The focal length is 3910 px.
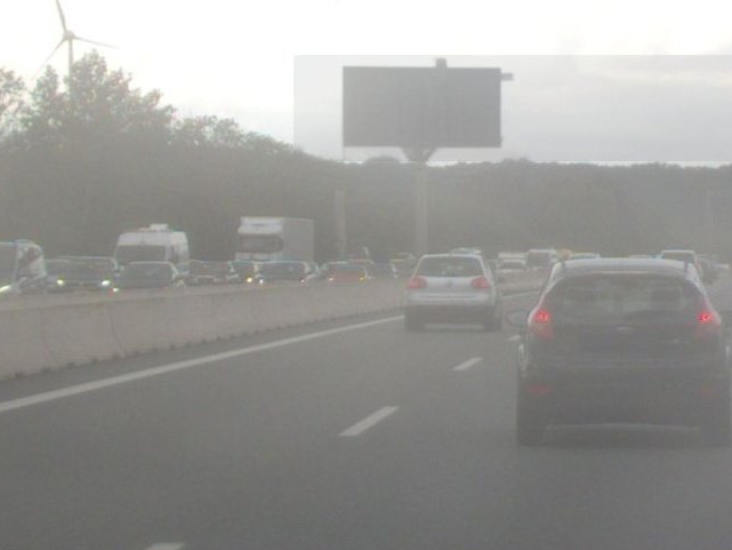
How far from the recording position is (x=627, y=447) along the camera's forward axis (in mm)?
28775

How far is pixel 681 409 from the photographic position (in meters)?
28.3

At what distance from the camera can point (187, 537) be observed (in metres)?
20.3

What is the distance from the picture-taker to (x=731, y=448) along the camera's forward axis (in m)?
28.4

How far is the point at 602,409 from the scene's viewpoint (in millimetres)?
28328

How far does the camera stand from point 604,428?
2893 centimetres

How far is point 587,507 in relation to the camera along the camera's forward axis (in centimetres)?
2256

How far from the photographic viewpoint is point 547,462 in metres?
27.7

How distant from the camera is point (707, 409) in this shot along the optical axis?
2825 centimetres
